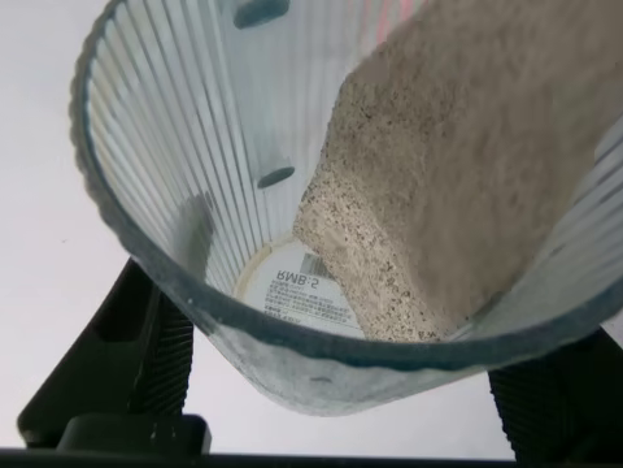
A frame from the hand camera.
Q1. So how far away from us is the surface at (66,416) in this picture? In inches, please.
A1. 2.6in

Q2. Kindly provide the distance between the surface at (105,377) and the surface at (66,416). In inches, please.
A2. 0.3in

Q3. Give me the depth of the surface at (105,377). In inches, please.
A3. 2.8in

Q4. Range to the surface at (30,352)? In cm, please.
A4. 41.6cm

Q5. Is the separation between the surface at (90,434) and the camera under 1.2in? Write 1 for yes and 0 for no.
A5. 0

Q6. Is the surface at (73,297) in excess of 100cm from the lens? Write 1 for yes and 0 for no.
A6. 0

